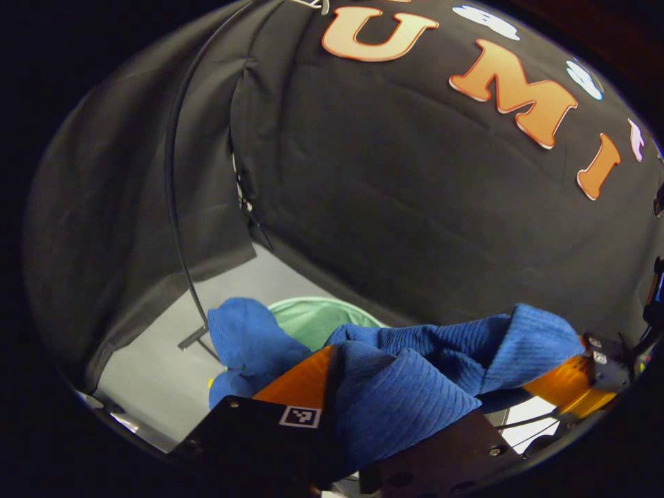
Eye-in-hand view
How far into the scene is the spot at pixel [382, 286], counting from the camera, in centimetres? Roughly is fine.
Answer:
81 centimetres
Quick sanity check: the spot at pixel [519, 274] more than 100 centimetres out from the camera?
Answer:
no
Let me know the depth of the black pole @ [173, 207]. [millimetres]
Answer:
310 millimetres
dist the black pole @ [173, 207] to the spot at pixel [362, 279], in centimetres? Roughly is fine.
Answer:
69 centimetres
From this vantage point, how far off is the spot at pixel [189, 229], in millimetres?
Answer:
688 millimetres
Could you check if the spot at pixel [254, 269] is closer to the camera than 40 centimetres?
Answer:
no
